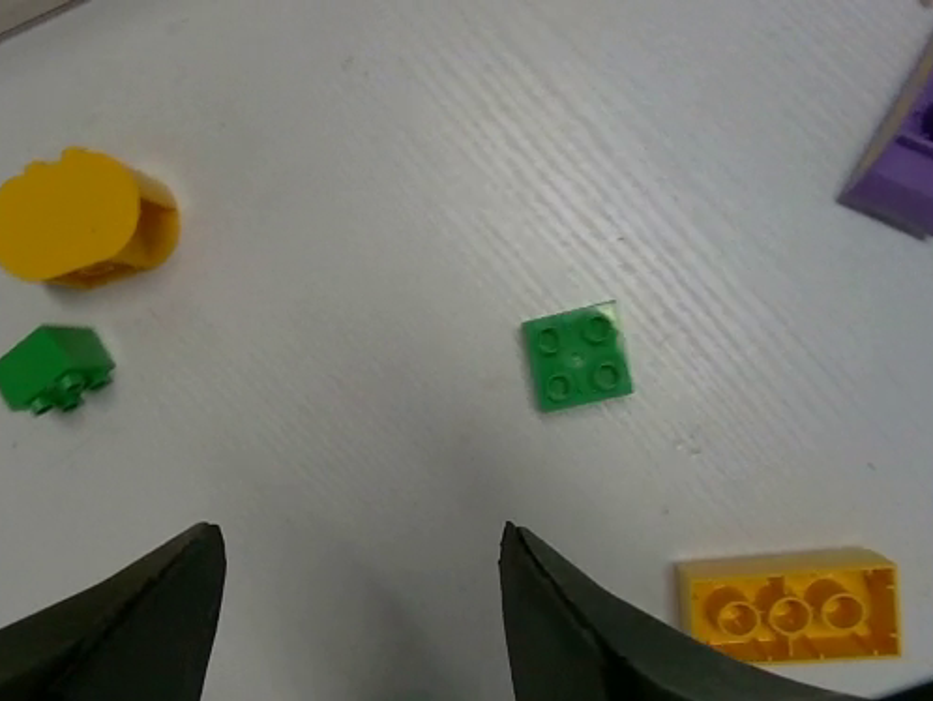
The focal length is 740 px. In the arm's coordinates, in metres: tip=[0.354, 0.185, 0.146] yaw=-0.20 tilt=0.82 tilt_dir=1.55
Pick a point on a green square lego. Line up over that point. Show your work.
Green square lego: at (576, 347)
Spot straight below the gripper: (441, 475)
Gap right in the picture ≈ 0.048 m
Gap up in the picture ≈ 0.045 m
Picture right, in the arm's axes = (cos(yaw), sin(yaw)) = (cos(-0.20), sin(-0.20)) = (0.980, -0.199)
Picture up, in the arm's axes = (-sin(yaw), cos(yaw)) = (0.199, 0.980)
Move = gap right × picture right + gap up × picture up = 0.048 × (0.980, -0.199) + 0.045 × (0.199, 0.980) = (0.056, 0.035) m
Goal = tip + move = (0.354, 0.185) + (0.056, 0.035) = (0.410, 0.220) m
Length of the move = √(0.056² + 0.035²) = 0.066 m
Lined up already (within 0.02 m)? 0.066 ≥ 0.02, so no
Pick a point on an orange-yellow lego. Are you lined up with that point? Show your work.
Orange-yellow lego: at (823, 604)
Spot straight below the gripper: (441, 475)
Gap right in the picture ≈ 0.129 m
Gap up in the picture ≈ -0.038 m
Picture right, in the arm's axes = (cos(yaw), sin(yaw)) = (cos(-0.20), sin(-0.20)) = (0.980, -0.199)
Picture up, in the arm's axes = (-sin(yaw), cos(yaw)) = (0.199, 0.980)
Move = gap right × picture right + gap up × picture up = 0.129 × (0.980, -0.199) + (-0.038) × (0.199, 0.980) = (0.119, -0.063) m
Goal = tip + move = (0.354, 0.185) + (0.119, -0.063) = (0.473, 0.122) m
Length of the move = √(0.119² + (-0.063)²) = 0.135 m
Lined up (within 0.02 m)? 0.135 ≥ 0.02, so no
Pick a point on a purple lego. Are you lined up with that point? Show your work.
Purple lego: at (922, 173)
Spot straight below the gripper: (441, 475)
Gap right in the picture ≈ 0.148 m
Gap up in the picture ≈ 0.097 m
Picture right, in the arm's axes = (cos(yaw), sin(yaw)) = (cos(-0.20), sin(-0.20)) = (0.980, -0.199)
Picture up, in the arm's axes = (-sin(yaw), cos(yaw)) = (0.199, 0.980)
Move = gap right × picture right + gap up × picture up = 0.148 × (0.980, -0.199) + 0.097 × (0.199, 0.980) = (0.164, 0.066) m
Goal = tip + move = (0.354, 0.185) + (0.164, 0.066) = (0.518, 0.251) m
Length of the move = √(0.164² + 0.066²) = 0.177 m
Lined up (within 0.02 m)? 0.177 ≥ 0.02, so no
